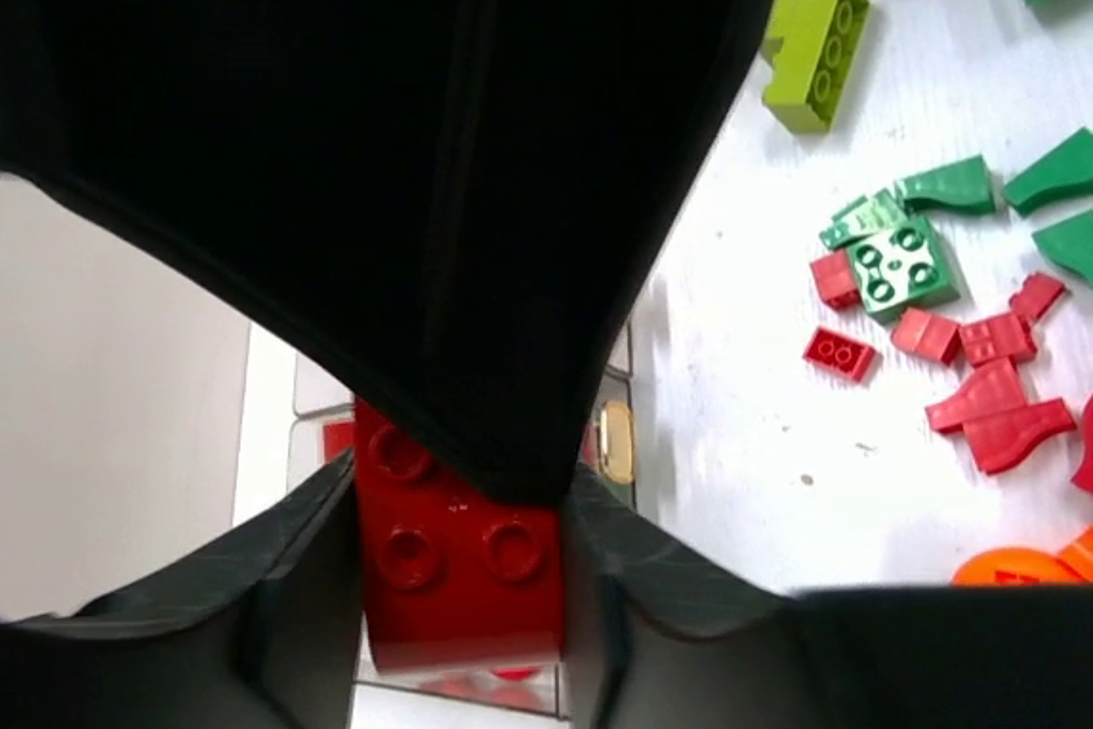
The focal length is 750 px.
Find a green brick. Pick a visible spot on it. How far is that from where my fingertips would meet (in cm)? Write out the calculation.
Where the fingertips would meet: at (458, 464), depth: about 14.9 cm
Green brick: at (899, 266), depth: about 29.6 cm
Ahead = object depth - fingertip depth = 29.6 - 14.9 = 14.7 cm
Right of the fingertips: about 17.0 cm
Down from the fingertips: about -6.3 cm
Straight-line distance = sqrt(ahead^2 + right^2 + down^2) = sqrt(14.7^2 + 17.0^2 + (-6.3)^2) = 23.3 cm
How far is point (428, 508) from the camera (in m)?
0.113
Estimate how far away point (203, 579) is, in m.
0.083
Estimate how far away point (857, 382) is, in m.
0.313
